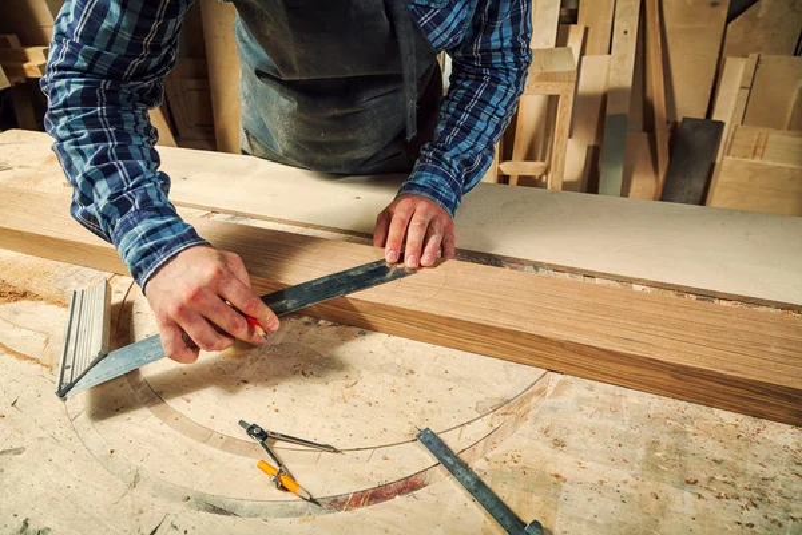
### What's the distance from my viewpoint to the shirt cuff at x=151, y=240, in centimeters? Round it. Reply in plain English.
The picture puts the shirt cuff at x=151, y=240 at a depth of 66 cm.

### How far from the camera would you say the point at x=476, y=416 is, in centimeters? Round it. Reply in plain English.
Seen from the camera, the point at x=476, y=416 lies at a depth of 62 cm.

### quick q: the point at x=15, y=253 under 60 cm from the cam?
no

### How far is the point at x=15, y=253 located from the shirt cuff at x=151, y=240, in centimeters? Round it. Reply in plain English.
The distance of the point at x=15, y=253 from the shirt cuff at x=151, y=240 is about 33 cm.

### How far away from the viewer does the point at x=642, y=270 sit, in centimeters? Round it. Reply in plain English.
Relative to the camera, the point at x=642, y=270 sits at a depth of 81 cm.

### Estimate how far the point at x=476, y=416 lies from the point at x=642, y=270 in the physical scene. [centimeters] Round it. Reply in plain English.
Taking depth into account, the point at x=642, y=270 and the point at x=476, y=416 are 33 cm apart.

